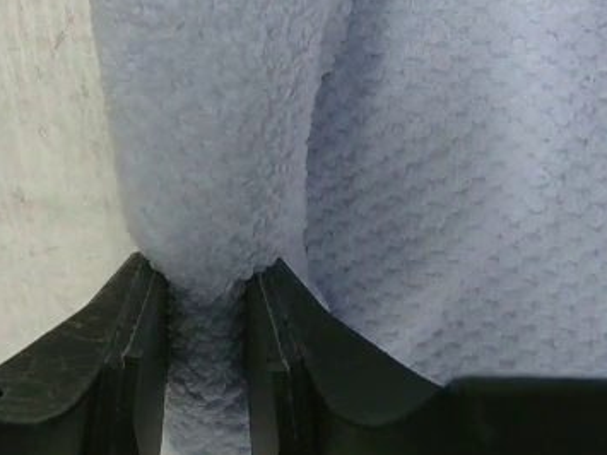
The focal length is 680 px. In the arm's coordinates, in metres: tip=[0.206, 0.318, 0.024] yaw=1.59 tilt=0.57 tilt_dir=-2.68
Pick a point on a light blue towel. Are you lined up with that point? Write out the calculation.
Light blue towel: at (501, 93)
Where the gripper would land: (195, 260)
Gap right in the image ≈ 0.061 m
Gap up in the image ≈ 0.038 m
Image right, in the arm's axes = (cos(yaw), sin(yaw)) = (cos(1.59), sin(1.59)) = (-0.019, 1.000)
Image up, in the arm's axes = (-sin(yaw), cos(yaw)) = (-1.000, -0.019)
Move = gap right · image right + gap up · image up = 0.061 · (-0.019, 1.000) + 0.038 · (-1.000, -0.019) = (-0.039, 0.060) m
Target = tip + move = (0.206, 0.318) + (-0.039, 0.060) = (0.167, 0.378) m
Length of the move = √((-0.039)² + 0.060²) = 0.072 m
Lined up (within 0.02 m)? 0.072 ≥ 0.02, so no
